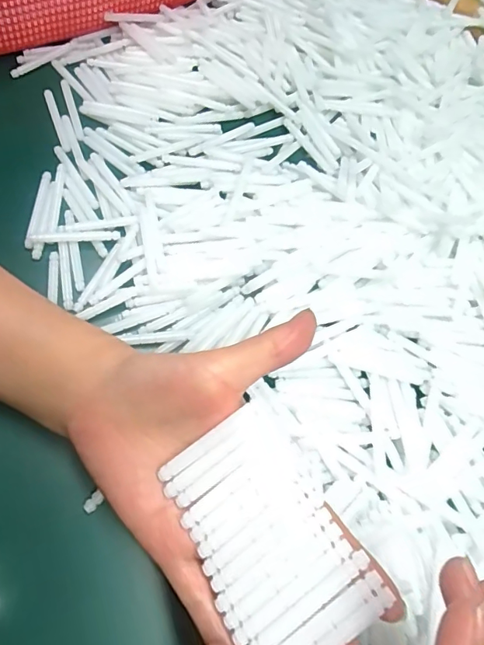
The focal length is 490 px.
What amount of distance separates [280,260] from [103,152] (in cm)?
15.1

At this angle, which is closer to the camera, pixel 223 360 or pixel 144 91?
pixel 223 360

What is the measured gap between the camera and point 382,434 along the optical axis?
31.8cm

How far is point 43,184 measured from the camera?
322mm

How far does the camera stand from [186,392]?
0.226 m

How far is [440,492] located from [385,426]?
0.137 ft

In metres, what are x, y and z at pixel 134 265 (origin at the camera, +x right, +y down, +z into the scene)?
(-0.071, -0.039, 0.315)

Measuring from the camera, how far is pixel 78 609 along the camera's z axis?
0.284m

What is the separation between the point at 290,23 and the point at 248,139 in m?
0.123

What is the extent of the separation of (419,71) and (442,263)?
6.77 inches

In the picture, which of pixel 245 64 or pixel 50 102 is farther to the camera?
pixel 245 64

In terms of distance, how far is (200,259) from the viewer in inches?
12.77

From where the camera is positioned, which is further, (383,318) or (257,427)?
(383,318)

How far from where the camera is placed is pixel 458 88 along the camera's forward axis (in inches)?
15.53

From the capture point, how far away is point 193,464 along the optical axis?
0.234 m

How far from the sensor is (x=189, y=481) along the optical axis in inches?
9.23

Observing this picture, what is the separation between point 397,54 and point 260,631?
1.327 feet

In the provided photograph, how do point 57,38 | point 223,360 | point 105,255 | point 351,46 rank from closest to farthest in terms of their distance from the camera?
point 223,360, point 105,255, point 57,38, point 351,46

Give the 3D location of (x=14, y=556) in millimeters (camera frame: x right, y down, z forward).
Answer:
(-123, 121, 279)

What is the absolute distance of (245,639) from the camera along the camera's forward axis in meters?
0.224

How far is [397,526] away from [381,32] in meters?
0.365

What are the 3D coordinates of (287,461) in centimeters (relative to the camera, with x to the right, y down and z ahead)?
(1.7, 5.6, 23.0)

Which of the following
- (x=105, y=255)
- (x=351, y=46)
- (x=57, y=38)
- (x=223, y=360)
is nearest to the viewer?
(x=223, y=360)
